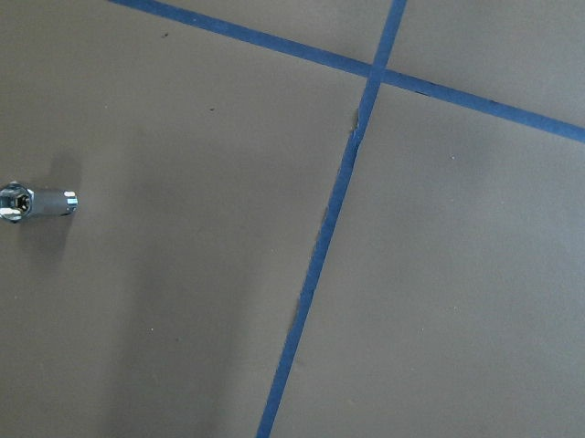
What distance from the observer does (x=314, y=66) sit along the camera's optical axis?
1.031 feet

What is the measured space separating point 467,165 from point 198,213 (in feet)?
0.672

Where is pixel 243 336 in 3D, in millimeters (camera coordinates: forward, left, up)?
(325, 39, -92)

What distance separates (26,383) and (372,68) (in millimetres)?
362

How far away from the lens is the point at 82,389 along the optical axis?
0.330 m

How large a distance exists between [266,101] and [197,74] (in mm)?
55

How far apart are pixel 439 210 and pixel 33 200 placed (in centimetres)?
27.9

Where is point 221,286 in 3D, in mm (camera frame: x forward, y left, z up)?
(324, 55, -53)

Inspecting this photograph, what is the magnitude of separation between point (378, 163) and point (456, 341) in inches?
5.83

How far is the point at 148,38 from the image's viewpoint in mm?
316

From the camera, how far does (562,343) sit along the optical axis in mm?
320

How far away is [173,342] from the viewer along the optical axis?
0.327 meters

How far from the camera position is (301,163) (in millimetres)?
318

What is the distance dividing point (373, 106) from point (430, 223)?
0.097 meters

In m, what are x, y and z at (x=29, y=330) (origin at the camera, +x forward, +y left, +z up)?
(0.329, 0.206, -0.089)

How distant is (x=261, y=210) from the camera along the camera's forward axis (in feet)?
1.051

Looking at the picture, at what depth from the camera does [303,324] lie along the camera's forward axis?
0.324 meters

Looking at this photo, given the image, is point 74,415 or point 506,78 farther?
point 74,415

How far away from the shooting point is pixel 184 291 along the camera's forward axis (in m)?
0.325
